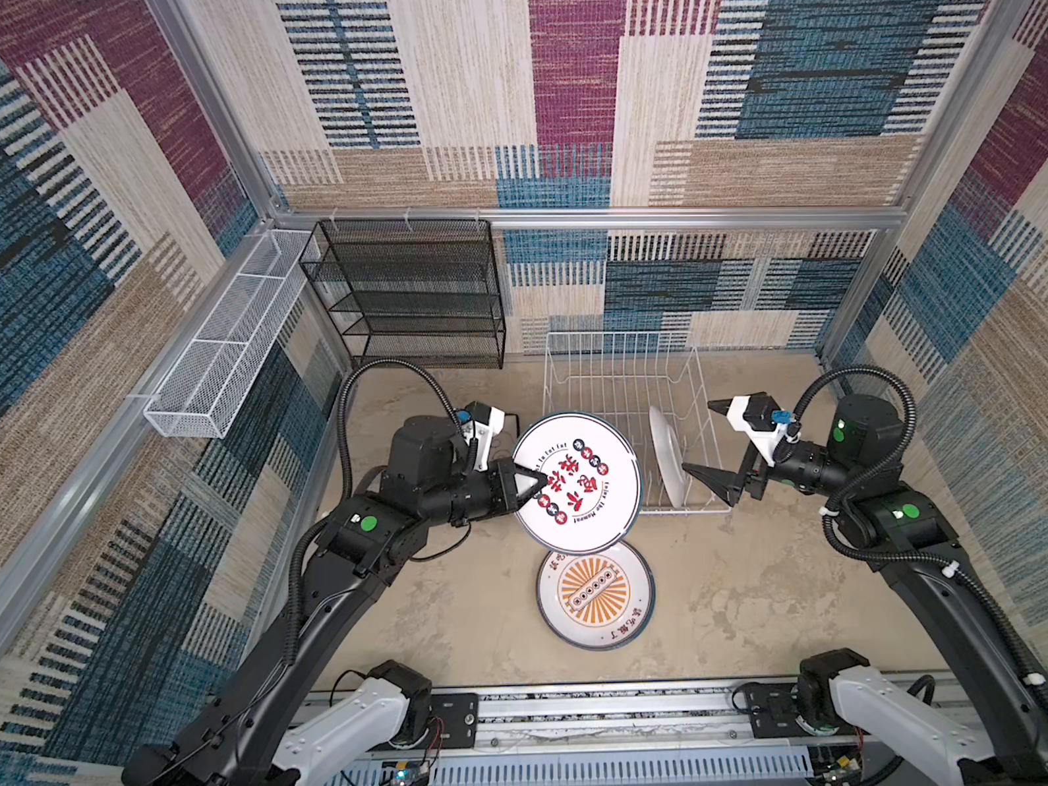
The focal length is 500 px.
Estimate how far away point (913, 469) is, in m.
0.975
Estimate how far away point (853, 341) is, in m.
1.158
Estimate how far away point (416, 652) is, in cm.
81.4
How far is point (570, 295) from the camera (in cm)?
113.8
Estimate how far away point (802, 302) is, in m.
1.159
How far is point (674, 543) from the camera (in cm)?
92.7
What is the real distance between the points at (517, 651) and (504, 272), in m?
0.741
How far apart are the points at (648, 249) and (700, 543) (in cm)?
60.3
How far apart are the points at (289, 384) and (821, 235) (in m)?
1.131
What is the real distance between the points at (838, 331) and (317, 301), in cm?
120.1
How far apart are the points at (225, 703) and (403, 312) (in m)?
0.892
